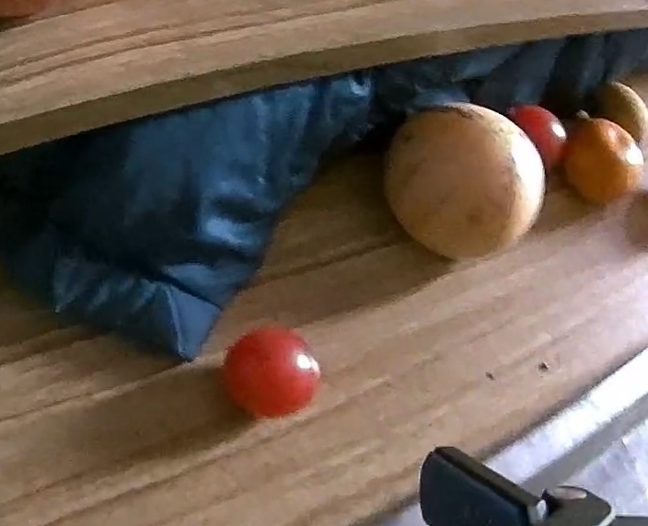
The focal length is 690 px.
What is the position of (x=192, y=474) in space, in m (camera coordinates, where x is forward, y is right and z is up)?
(0.173, -0.034, -0.056)

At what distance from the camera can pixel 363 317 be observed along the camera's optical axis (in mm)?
207

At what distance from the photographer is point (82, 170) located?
162mm

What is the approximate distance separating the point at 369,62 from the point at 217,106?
43 millimetres

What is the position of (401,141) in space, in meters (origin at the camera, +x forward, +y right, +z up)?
(0.207, 0.024, 0.037)

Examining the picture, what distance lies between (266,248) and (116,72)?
7.6 centimetres

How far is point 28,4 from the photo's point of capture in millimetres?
133

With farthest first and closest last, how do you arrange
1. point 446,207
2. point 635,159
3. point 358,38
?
point 635,159, point 446,207, point 358,38

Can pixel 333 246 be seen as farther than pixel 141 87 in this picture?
Yes

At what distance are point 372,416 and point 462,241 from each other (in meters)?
0.059

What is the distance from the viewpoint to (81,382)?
17.7cm

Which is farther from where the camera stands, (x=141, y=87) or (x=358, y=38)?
(x=358, y=38)

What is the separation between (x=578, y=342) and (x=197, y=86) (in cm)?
15.1

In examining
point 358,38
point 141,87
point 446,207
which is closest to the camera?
point 141,87

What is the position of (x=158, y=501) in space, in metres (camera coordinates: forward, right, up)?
(0.168, -0.042, -0.063)

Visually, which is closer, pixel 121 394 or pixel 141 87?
pixel 141 87

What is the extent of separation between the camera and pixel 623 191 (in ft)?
0.794

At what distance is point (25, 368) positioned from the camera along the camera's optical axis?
0.174 m

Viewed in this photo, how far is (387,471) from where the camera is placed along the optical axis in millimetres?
187

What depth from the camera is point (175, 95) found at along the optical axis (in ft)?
0.511

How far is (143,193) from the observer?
0.167 m

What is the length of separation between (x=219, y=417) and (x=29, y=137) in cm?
9.0

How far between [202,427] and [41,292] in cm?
5.7
